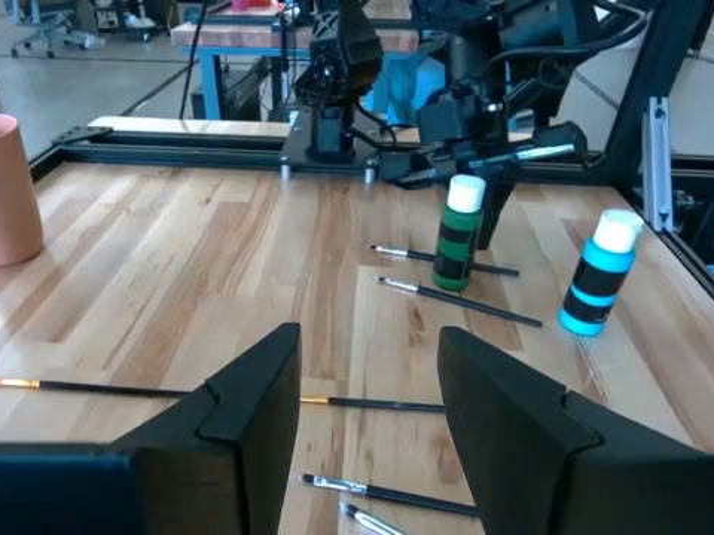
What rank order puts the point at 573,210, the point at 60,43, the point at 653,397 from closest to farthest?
the point at 653,397 < the point at 573,210 < the point at 60,43

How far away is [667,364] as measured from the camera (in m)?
0.37

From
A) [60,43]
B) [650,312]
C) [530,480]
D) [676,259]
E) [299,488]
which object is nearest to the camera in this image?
[530,480]

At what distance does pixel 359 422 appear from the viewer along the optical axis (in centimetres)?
31.4

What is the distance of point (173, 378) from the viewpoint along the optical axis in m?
0.34

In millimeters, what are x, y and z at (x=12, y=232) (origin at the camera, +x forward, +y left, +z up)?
(420, 316, 32)

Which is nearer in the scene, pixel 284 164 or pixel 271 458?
pixel 271 458

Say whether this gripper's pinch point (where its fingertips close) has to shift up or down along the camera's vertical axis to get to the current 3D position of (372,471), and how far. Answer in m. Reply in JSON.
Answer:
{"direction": "down", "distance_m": 0.102}

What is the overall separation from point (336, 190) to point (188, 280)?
0.753ft

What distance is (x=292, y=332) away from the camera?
100mm

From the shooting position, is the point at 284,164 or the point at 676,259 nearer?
the point at 676,259

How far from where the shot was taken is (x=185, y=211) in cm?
53.3

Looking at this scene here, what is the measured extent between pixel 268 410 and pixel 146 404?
0.28m

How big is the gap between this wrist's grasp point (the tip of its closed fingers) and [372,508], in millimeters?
194

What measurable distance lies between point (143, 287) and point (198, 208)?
149mm

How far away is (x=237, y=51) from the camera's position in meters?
1.51

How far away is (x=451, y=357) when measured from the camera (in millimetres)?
96

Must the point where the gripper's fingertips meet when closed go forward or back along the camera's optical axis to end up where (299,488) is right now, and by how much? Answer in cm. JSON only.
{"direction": "forward", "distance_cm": 16.4}

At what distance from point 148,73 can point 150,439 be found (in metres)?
4.67

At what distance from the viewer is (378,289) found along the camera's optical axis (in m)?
0.43

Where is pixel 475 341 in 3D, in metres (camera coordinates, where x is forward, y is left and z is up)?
(0.095, -0.023, -0.014)

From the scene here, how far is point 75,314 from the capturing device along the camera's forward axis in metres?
0.38

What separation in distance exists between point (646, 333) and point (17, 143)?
552mm

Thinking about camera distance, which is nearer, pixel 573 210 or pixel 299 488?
pixel 299 488

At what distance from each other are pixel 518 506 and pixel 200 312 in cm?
35.7

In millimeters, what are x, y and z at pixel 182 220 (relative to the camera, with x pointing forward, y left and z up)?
(517, 192, 51)

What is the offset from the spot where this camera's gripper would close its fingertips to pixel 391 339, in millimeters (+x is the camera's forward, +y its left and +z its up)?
(270, -23, -37)
